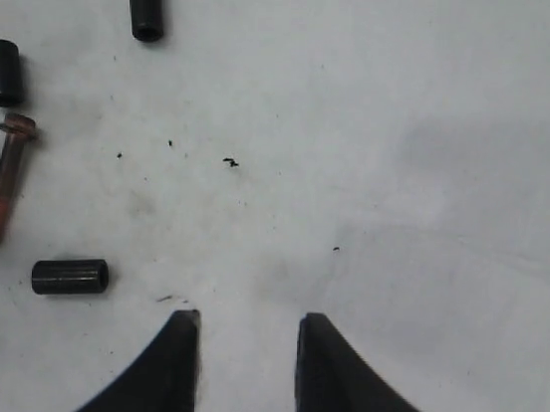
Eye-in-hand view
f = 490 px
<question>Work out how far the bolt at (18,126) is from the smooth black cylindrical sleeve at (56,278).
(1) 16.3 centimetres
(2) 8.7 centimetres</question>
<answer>(2) 8.7 centimetres</answer>
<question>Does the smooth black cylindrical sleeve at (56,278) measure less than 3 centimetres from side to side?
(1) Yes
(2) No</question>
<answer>(1) Yes</answer>
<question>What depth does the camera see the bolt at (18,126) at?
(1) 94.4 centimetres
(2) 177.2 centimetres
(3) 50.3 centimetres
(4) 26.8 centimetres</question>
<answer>(4) 26.8 centimetres</answer>
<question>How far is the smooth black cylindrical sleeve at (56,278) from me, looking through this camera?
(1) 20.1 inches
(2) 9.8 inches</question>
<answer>(2) 9.8 inches</answer>
